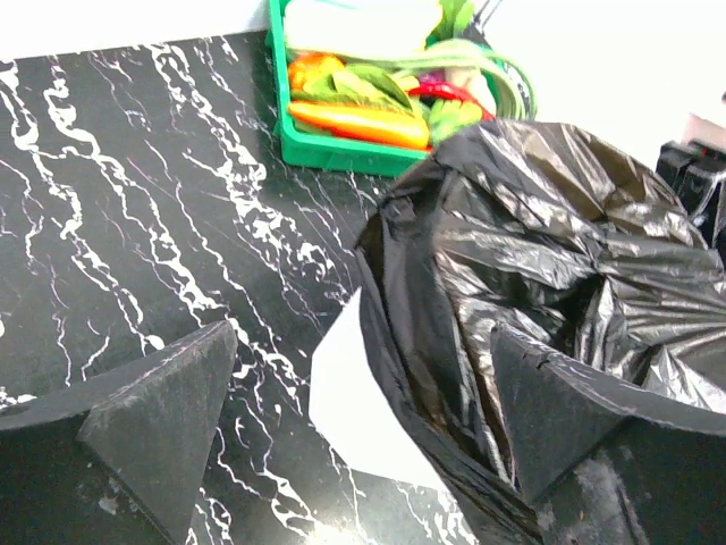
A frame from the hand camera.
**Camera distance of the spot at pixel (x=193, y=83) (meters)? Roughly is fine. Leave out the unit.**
0.53

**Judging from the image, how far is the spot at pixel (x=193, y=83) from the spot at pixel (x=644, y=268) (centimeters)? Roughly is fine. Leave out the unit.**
52

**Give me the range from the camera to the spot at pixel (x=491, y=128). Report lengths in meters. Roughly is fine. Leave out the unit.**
0.23

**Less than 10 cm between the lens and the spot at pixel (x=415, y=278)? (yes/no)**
No

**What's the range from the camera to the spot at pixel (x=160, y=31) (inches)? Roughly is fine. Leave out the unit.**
21

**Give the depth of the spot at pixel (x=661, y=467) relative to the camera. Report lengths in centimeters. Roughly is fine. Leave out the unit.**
7

